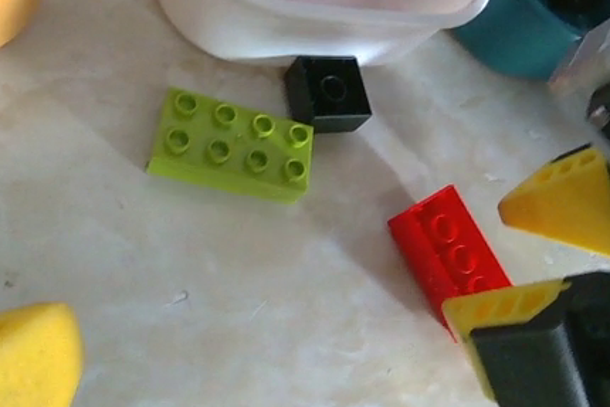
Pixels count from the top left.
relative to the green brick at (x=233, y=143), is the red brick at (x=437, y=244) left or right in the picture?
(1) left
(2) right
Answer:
(2)
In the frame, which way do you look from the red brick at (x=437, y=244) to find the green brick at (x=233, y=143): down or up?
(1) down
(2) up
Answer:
(2)
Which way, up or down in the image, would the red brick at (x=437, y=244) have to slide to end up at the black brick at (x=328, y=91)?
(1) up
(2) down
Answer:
(1)
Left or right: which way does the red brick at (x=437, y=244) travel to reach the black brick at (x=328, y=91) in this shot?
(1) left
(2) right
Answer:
(1)
